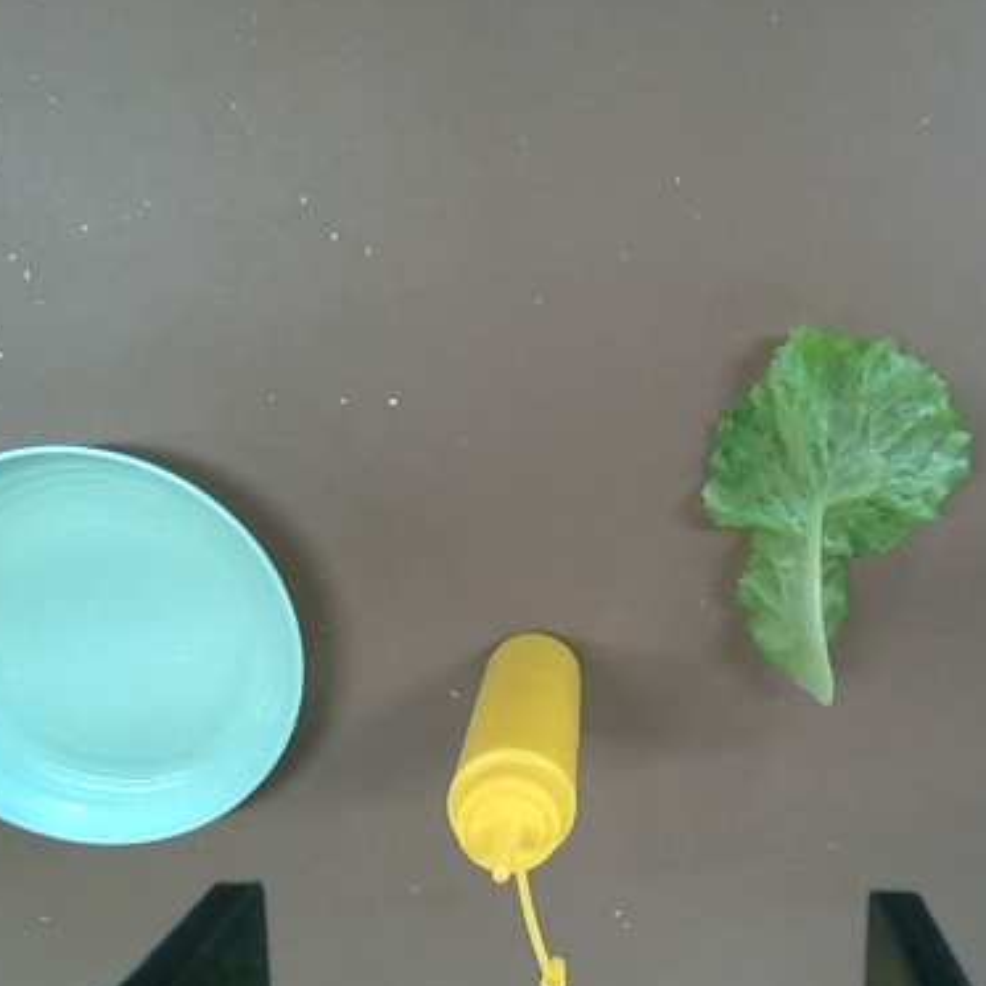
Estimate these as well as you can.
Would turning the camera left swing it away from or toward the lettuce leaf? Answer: Away from.
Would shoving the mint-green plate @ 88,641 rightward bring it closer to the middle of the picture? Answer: Yes.
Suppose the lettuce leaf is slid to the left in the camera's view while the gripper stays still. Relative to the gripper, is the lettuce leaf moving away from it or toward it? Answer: Toward it.
